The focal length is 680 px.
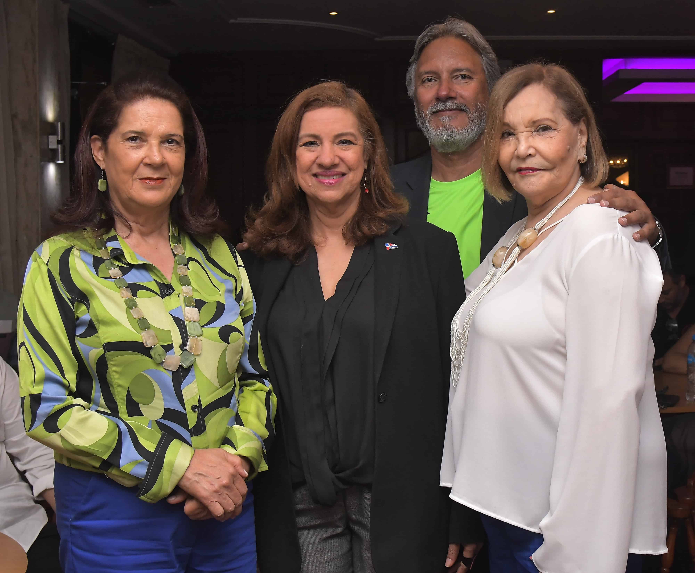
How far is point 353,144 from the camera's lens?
2074 mm

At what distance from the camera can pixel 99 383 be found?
1.61 m

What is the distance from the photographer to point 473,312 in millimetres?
1821

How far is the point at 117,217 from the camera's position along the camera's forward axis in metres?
1.78

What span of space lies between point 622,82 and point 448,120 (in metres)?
5.32

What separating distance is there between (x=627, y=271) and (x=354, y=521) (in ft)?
3.38

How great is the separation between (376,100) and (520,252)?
18.9ft

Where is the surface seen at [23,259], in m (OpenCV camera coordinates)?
(-2.21, -0.18, 4.66)

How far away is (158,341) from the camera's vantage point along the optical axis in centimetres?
165

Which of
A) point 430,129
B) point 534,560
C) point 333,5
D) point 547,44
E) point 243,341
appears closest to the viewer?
point 534,560

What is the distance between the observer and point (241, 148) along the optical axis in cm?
748

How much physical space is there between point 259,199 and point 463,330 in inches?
232

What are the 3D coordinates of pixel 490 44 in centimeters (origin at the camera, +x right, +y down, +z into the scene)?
(145, -244, 688)

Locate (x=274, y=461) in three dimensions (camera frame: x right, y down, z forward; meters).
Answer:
(-0.21, 0.49, 1.92)

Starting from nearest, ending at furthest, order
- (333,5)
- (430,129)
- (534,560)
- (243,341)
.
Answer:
(534,560)
(243,341)
(430,129)
(333,5)

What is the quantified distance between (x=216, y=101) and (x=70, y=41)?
199 cm

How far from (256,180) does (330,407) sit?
586 cm

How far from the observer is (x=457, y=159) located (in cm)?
267

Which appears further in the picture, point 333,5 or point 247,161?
point 247,161

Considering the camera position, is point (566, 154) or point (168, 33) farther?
point (168, 33)

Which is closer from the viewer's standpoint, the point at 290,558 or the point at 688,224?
the point at 290,558

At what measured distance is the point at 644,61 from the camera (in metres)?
7.08

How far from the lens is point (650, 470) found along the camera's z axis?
1.56m
